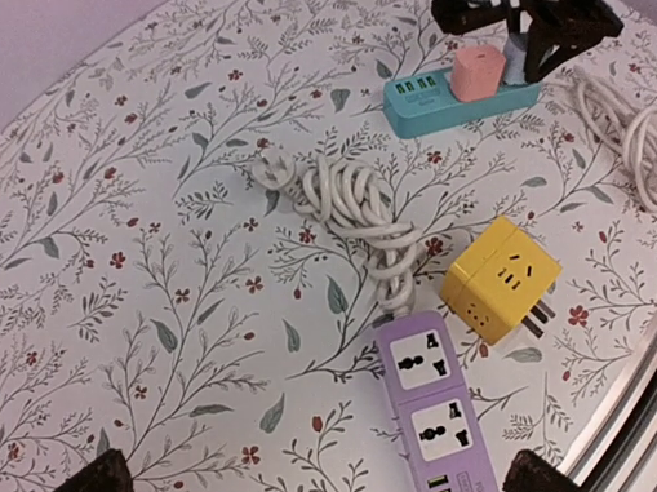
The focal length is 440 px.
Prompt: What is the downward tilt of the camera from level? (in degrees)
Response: 64 degrees

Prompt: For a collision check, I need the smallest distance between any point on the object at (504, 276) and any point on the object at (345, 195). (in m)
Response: 0.02 m

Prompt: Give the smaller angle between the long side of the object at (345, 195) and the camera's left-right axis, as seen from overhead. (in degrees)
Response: 48 degrees

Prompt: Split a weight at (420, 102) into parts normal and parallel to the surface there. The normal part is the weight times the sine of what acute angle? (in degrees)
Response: 85 degrees

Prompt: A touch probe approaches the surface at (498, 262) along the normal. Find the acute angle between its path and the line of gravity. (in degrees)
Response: 1 degree

